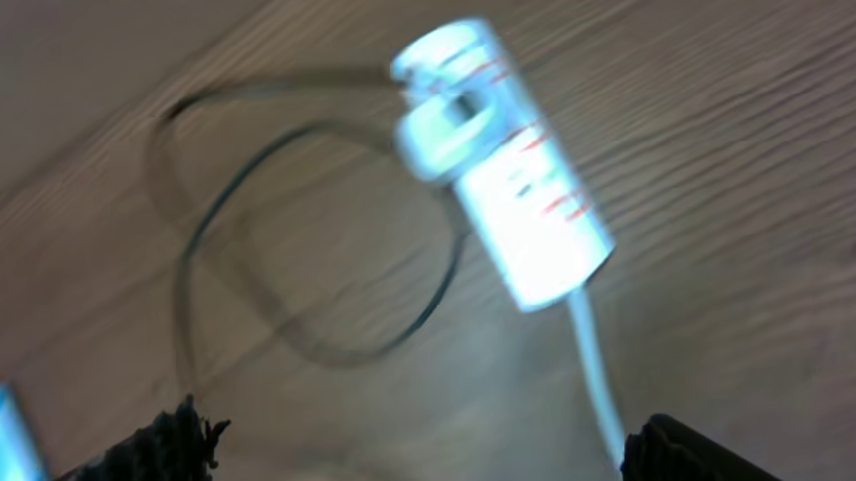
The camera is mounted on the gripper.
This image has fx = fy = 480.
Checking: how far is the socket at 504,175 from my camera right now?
Approximately 324 mm
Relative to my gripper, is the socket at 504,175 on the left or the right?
Right
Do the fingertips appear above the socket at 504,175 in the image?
No
